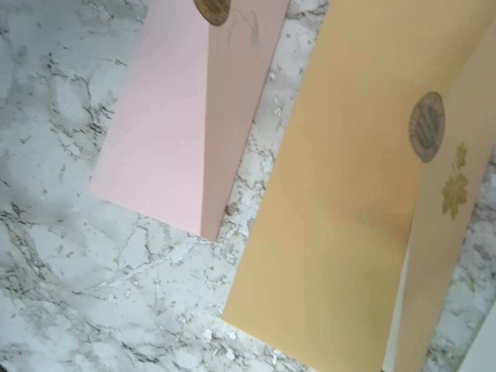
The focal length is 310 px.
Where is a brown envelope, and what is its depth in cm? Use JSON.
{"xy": [421, 34], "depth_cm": 17.4}
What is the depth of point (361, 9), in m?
0.185
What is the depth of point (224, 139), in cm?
18.8
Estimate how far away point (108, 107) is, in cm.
23.1
